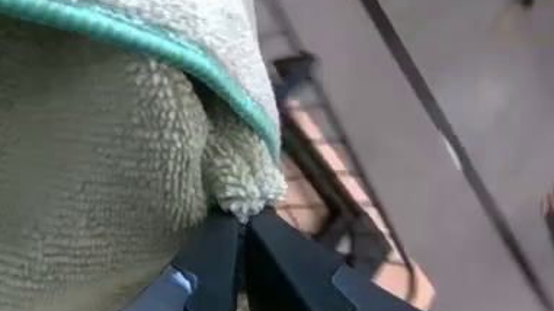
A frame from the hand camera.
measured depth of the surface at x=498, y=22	86 inches.
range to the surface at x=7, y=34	4 inches.
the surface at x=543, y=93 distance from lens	94 inches.
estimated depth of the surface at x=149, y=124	4 inches.
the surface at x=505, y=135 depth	87 inches.
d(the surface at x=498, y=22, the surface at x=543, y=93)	18 inches.
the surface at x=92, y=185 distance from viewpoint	4 inches.
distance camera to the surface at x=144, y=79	4 inches.
